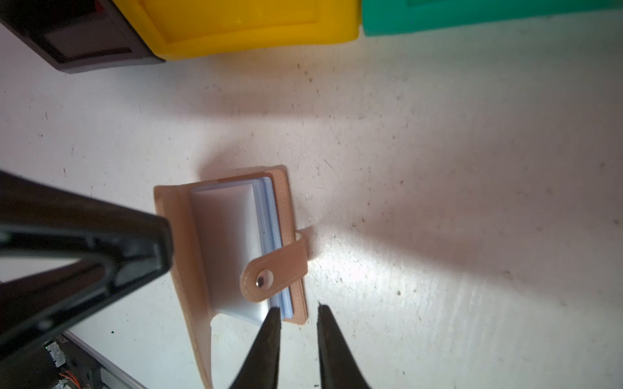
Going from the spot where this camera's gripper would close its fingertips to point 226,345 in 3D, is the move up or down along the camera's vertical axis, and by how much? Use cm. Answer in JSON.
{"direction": "down", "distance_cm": 7.7}

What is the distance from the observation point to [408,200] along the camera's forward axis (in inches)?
4.81

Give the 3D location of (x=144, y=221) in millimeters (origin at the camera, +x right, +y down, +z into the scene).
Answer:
(-54, 9, 75)

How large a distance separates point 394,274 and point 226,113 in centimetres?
15.0

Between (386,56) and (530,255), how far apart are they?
0.117 meters

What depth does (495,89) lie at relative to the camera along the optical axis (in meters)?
0.101

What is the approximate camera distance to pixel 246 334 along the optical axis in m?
0.187

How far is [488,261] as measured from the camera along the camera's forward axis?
113mm

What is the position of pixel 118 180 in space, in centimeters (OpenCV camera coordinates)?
(-18.1, -1.3, 21.6)

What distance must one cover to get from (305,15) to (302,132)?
2.23 inches

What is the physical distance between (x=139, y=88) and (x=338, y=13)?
0.594ft

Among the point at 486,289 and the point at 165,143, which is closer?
the point at 486,289

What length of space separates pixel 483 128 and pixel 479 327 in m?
0.099

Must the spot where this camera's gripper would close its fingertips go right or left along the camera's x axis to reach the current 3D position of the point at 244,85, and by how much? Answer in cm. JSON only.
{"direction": "left", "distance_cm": 3.9}

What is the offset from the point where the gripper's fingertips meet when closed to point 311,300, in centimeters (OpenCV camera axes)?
(0.7, 2.1, 6.2)

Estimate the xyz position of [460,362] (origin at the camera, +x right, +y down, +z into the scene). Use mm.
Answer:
(92, 90, 125)

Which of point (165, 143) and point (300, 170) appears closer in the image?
point (300, 170)

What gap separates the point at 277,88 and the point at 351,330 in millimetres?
158

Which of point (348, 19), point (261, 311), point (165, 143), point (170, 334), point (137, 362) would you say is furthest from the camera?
point (137, 362)

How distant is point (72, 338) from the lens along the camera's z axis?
325 millimetres

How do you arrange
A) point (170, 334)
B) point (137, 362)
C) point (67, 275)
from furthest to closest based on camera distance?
point (137, 362)
point (170, 334)
point (67, 275)

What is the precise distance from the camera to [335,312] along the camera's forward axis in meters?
0.151

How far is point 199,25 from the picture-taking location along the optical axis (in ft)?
0.372

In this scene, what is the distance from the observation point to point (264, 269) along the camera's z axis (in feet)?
0.372

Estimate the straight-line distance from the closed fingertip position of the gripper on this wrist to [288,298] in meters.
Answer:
0.062

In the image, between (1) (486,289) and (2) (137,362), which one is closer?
(1) (486,289)

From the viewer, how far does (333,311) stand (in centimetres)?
15.2
